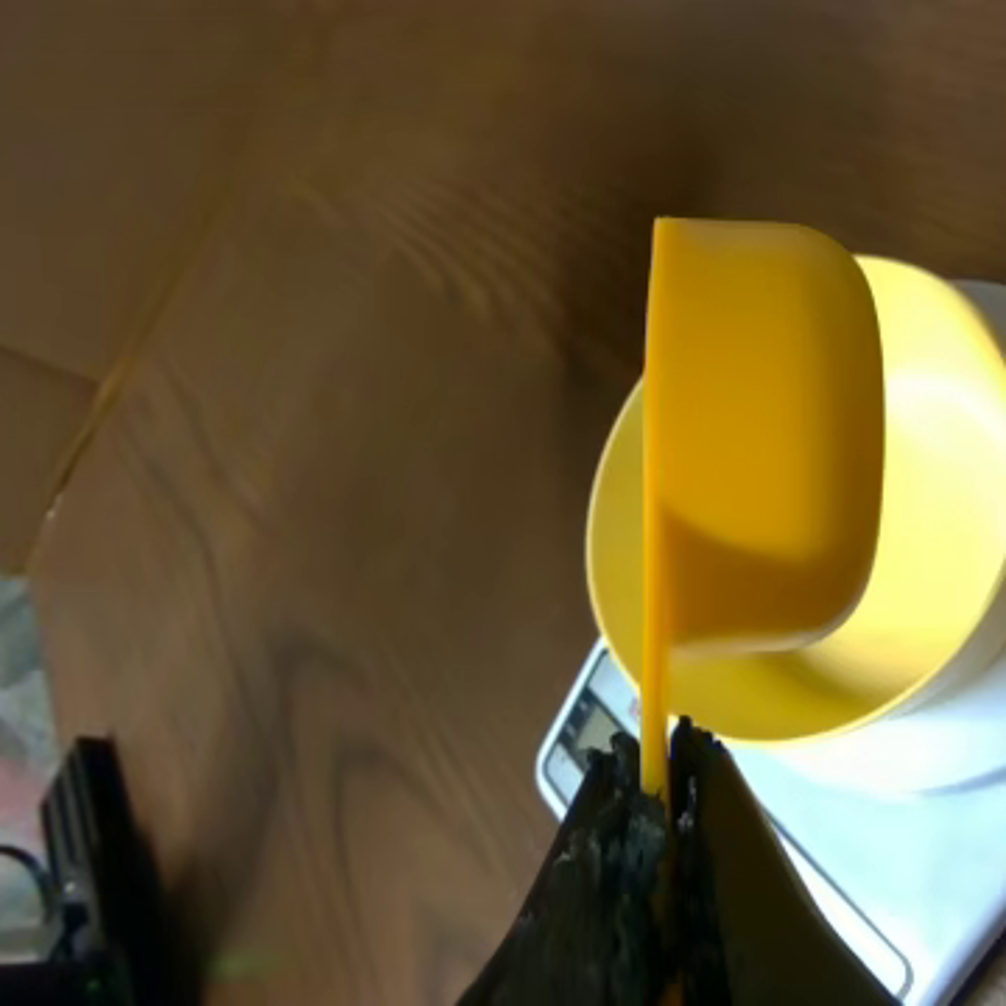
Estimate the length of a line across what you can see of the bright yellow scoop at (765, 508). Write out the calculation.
Actual size: about 2.8 cm
Endpoints: (645, 505), (880, 511)
Size in the image = sqrt((880 - 645)^2 + (511 - 505)^2) = 235 px
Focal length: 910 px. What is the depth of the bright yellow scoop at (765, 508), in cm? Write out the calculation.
Distance from the camera = focal length * actual size / size in the image = 910 * 2.8 / 235 = 10.8 cm
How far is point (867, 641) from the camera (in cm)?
22.6
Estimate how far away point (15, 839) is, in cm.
98.3
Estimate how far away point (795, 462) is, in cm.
10.3
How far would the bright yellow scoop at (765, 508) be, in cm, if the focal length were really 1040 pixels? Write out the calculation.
Distance from the camera = focal length * actual size / size in the image = 1040 * 2.8 / 235 = 12.4 cm
